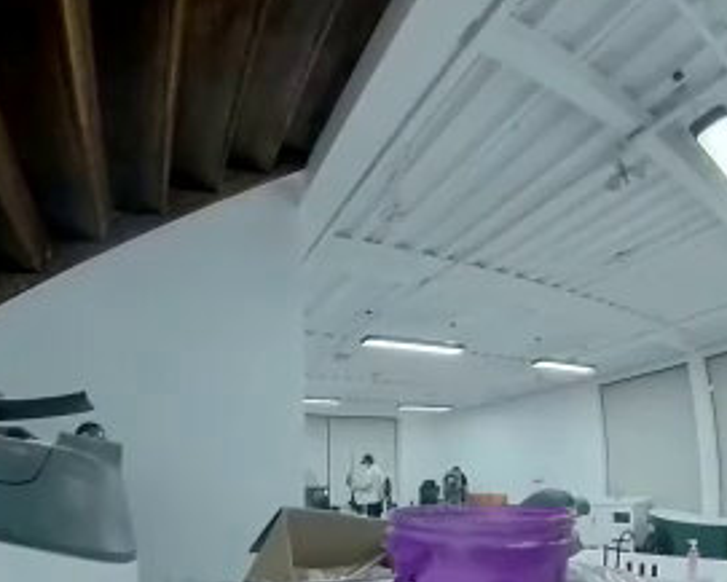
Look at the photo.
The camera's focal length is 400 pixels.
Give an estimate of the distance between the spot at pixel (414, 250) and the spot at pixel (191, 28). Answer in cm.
Approximately 218.3 centimetres
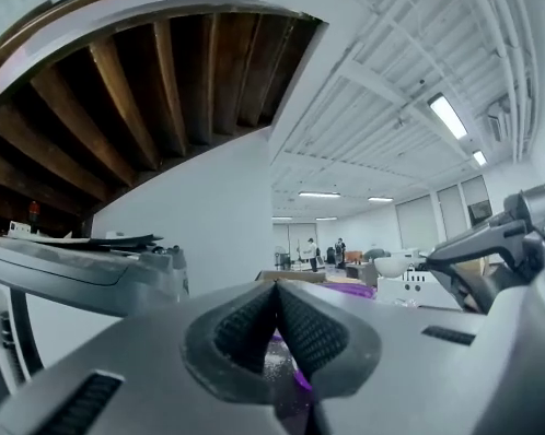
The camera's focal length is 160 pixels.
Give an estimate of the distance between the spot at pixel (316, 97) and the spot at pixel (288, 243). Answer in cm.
Approximately 444.4 centimetres
